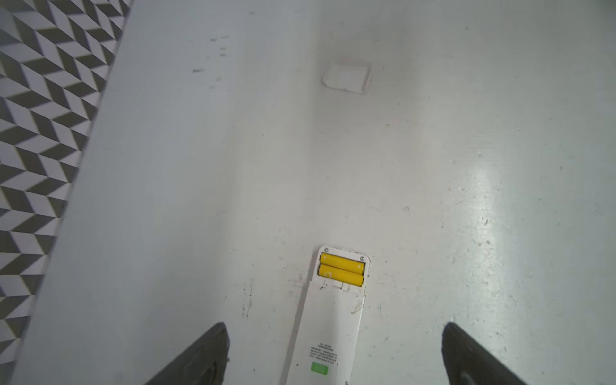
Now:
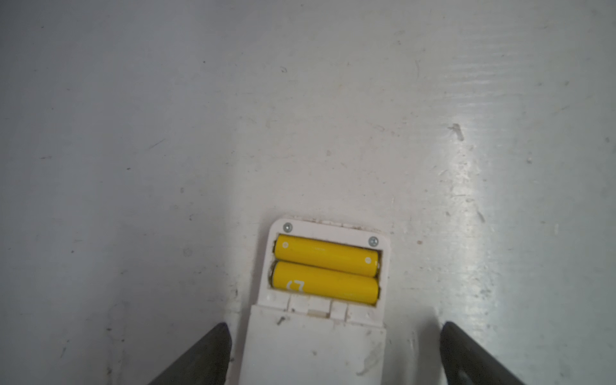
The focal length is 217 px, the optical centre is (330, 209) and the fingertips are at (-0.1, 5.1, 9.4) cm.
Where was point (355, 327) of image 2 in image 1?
[351, 293]
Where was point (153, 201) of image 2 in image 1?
[267, 233]
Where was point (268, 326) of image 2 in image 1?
[316, 289]
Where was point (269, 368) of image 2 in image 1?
[315, 307]
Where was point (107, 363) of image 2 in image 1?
[243, 305]
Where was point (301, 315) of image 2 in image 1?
[330, 287]
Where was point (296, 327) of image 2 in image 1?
[327, 291]
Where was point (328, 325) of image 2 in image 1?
[340, 291]
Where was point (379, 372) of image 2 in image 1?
[360, 313]
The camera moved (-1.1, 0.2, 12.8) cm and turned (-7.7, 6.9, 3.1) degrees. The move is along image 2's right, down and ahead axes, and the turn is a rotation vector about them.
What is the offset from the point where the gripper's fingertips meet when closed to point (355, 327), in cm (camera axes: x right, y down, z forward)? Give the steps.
Same point in image 1: (351, 293)
Lens distortion: small, but non-square pixels can throw off triangulation
Depth ≈ 8.6 cm
Right of the camera ≈ 0.9 cm
Down from the camera ≈ 4.4 cm
From the fingertips = (right, down, depth) − fingertips = (0.9, 4.4, 8.6) − (-0.1, 5.1, 9.4) = (1.0, -0.7, -0.8) cm
Would closing now pinch that exact spot? maybe
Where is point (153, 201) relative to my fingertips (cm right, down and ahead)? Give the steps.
Same point in image 1: (267, 233)
Lens distortion: small
With the camera's turn undone = (267, 233) rotated by (7.7, -6.9, -3.1) degrees = (239, 208)
Shift in x = 239 − 153 = 86 px
Pixels from centre = 239 − 330 = -91 px
Depth = (focal length × move right − pixels from centre × move ahead) / shift = (217 × (-1.1) − (-91) × 12.8) / 86 = (-238.7 − (-1164.8)) / 86 = 926.1 / 86 = 10.8 cm
Right of the camera = (x − centre x) × depth / focal length = (153 − 330) × 10.8 / 217 = -8.8 cm
Down from the camera = (y − centre y) × depth / focal length = (201 − 209) × 10.8 / 217 = -0.4 cm
From the fingertips = (right, down, depth) − fingertips = (-8.8, -0.4, 10.8) − (-0.1, 5.1, 9.4) = (-8.7, -5.5, 1.4) cm
Would closing now pinch that exact spot? no
